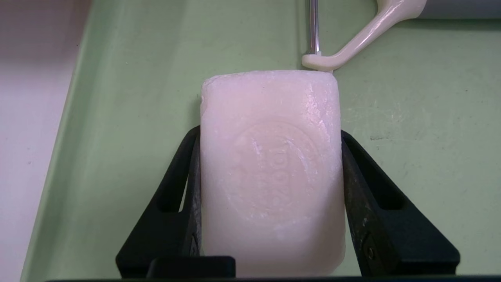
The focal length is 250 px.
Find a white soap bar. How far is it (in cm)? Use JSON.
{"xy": [274, 198], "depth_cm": 10.4}
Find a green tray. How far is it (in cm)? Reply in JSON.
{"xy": [420, 82], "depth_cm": 13.0}
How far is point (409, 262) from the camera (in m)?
0.068
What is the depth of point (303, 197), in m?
0.104
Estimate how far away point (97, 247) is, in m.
0.128
